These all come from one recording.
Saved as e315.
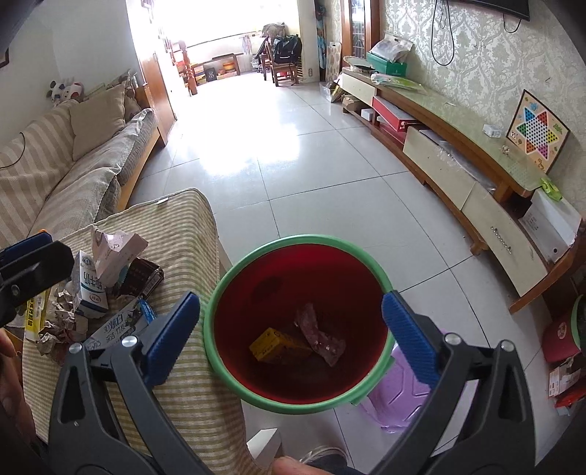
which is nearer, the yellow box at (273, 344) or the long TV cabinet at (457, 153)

I'd say the yellow box.

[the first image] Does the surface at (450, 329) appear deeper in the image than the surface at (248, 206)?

No.

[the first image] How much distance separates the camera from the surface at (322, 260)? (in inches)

The surface at (322, 260) sits about 13.9 in away.

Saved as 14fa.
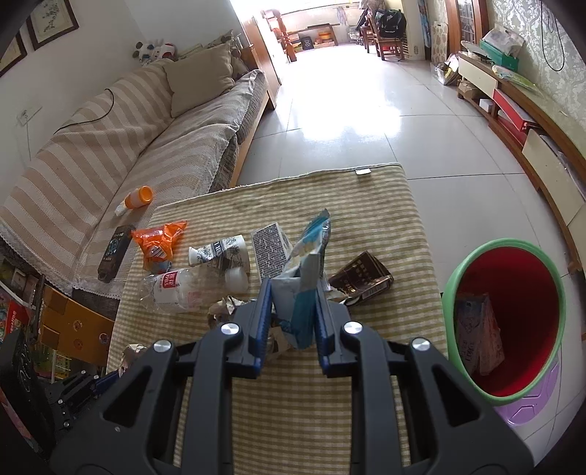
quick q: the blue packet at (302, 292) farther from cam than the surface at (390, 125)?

No.

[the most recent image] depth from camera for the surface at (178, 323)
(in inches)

That's 11.5 in.

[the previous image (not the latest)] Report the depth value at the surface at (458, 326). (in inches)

22.8 in, roughly.

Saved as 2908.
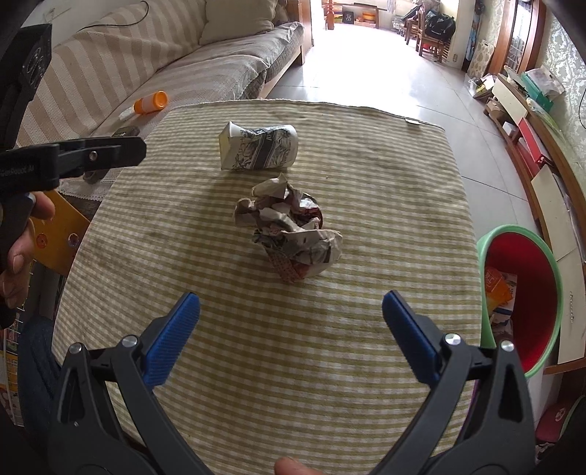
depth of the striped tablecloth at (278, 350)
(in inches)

Depth: 6.8 in.

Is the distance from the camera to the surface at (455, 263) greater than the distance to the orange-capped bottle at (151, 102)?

No.

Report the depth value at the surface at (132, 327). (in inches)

It's 7.2 in away.

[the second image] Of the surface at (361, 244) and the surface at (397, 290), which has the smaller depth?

The surface at (397, 290) sits closer.

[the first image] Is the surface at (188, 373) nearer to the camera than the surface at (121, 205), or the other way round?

The nearer one is the surface at (188, 373).

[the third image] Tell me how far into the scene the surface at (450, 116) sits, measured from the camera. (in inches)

It's about 42.6 in away.

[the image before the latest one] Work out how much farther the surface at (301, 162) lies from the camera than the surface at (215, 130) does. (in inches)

by 13.0 in

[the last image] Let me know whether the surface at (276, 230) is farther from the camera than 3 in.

Yes.

